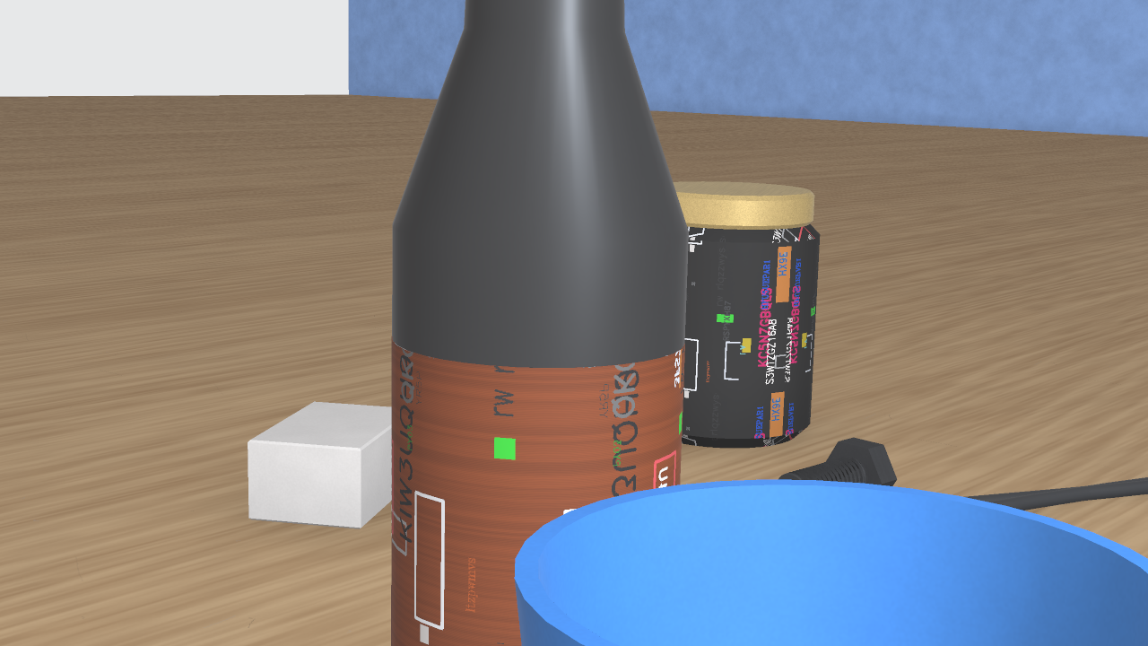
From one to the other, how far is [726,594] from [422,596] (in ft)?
0.283

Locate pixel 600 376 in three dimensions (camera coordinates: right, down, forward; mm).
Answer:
(5, 10, 281)

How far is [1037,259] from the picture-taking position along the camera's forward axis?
1.354 metres

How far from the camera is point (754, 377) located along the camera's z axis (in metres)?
0.663

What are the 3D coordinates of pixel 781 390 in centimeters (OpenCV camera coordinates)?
(9.3, 3.0, 67.0)

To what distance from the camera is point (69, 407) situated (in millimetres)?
720

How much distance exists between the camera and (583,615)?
0.211m

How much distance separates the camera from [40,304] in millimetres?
1002

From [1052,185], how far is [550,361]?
2066 millimetres

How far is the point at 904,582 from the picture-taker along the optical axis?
22.7 cm

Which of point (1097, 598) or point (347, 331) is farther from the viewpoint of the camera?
point (347, 331)

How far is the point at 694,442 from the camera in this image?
0.674m

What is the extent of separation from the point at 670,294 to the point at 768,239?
0.371 meters

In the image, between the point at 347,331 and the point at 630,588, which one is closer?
the point at 630,588

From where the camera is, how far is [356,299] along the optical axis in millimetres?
1053

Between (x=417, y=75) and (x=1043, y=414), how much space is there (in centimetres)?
503.4

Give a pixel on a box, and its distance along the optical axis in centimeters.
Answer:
(322,467), 54.5 centimeters

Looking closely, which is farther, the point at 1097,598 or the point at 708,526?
the point at 708,526
